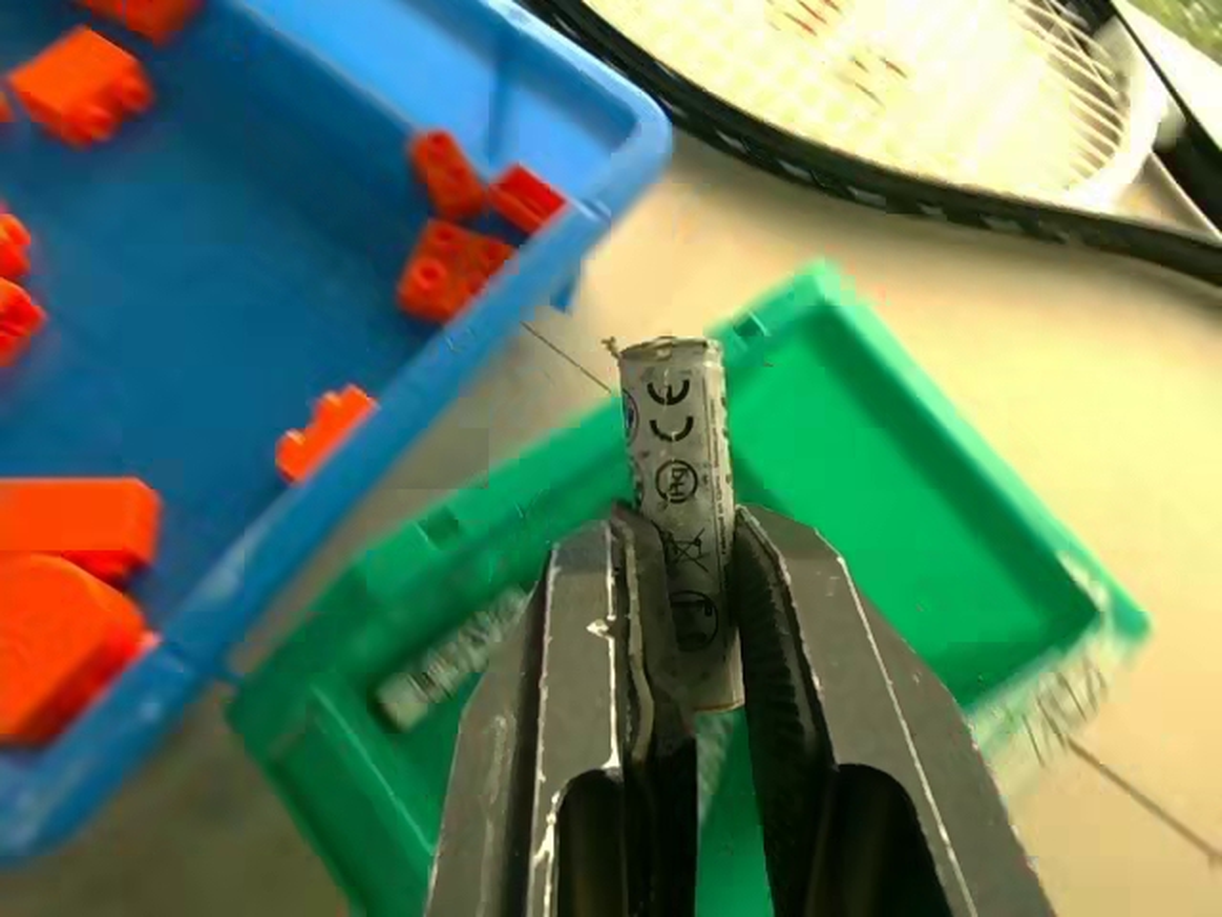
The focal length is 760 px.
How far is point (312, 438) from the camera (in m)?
0.205
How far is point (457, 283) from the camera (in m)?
0.235
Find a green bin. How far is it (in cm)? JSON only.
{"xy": [846, 440], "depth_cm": 19.2}
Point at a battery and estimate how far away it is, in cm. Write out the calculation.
Pixel: (673, 377)
Endpoints: (668, 339), (702, 709)
Size in pixels = √((702 - 668)² + (709 - 339)²) = 372 px
Real size ≈ 4.5 cm
Distance from the camera = focal length · real size / size in pixels = 760 · 4.5 / 372 = 9.2 cm
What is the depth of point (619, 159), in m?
0.212
